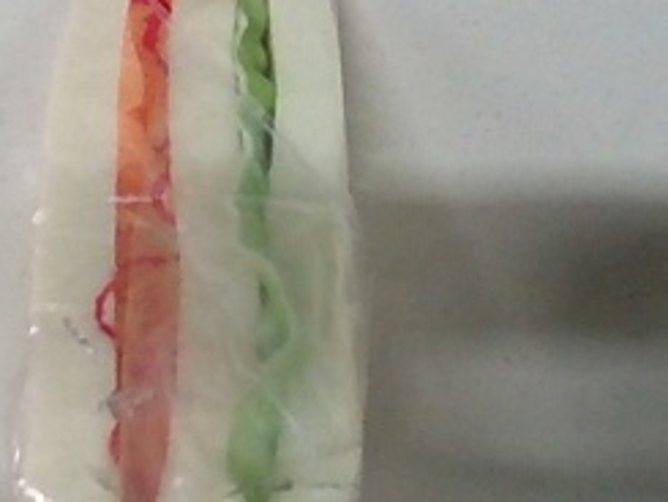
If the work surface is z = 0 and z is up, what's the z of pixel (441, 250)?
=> Approx. 0 cm
